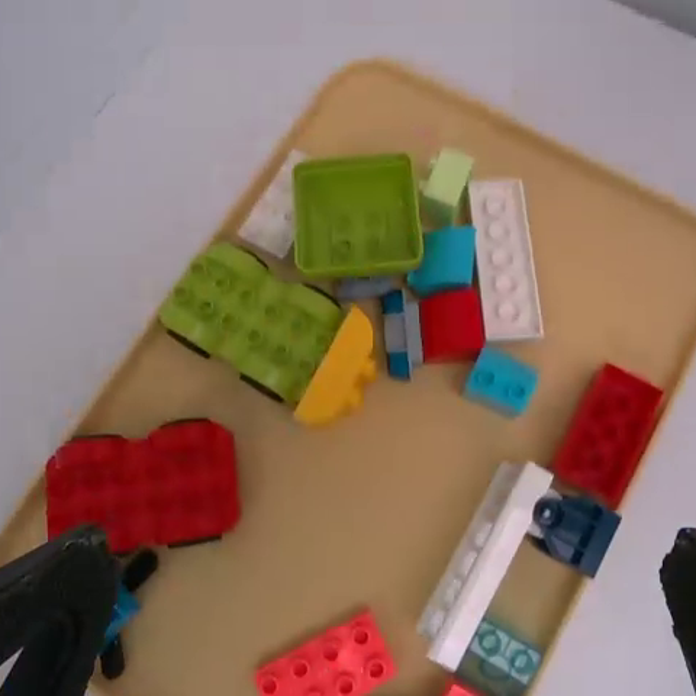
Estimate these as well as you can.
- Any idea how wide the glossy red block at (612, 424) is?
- 3.8 centimetres
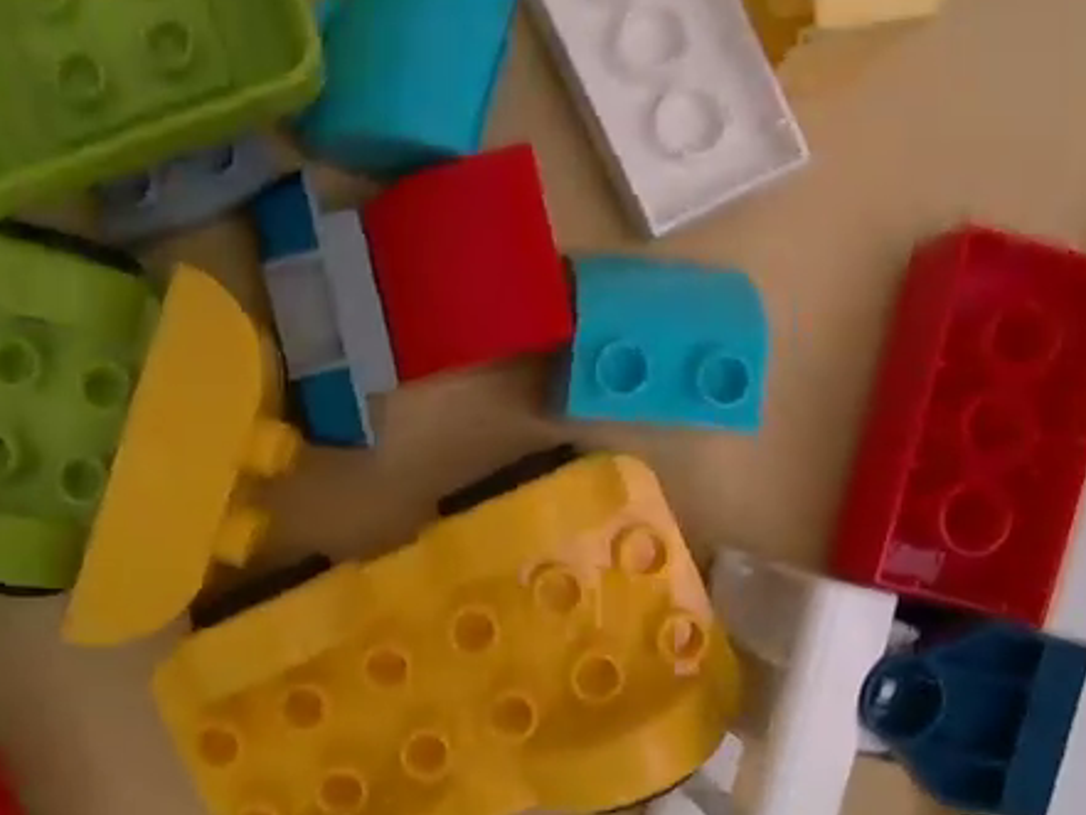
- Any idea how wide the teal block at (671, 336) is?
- 3.2 centimetres
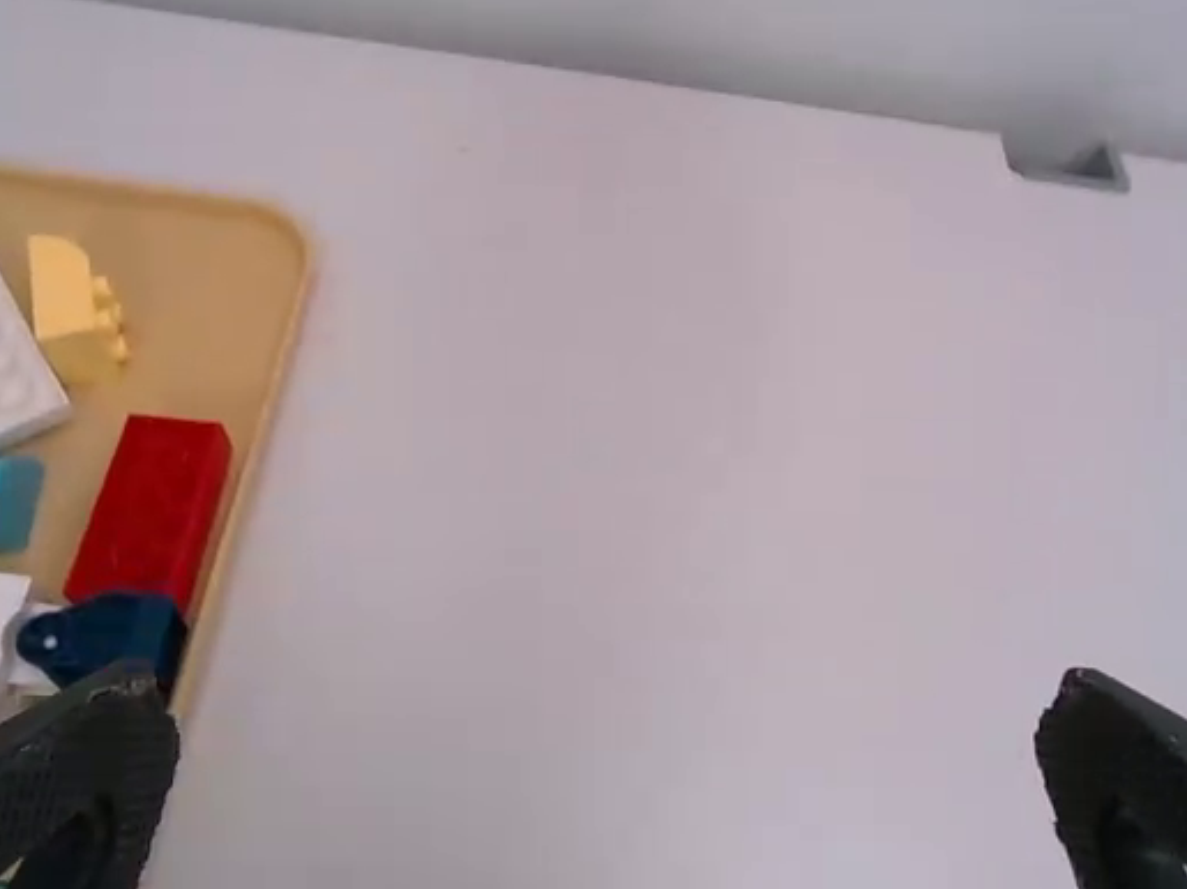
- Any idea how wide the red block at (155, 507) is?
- 3.5 centimetres
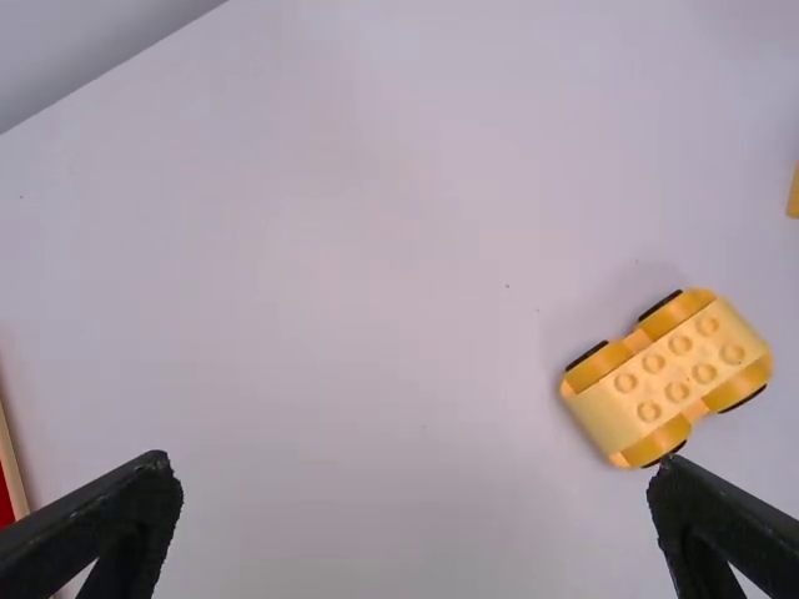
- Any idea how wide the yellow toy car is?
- 5.1 centimetres
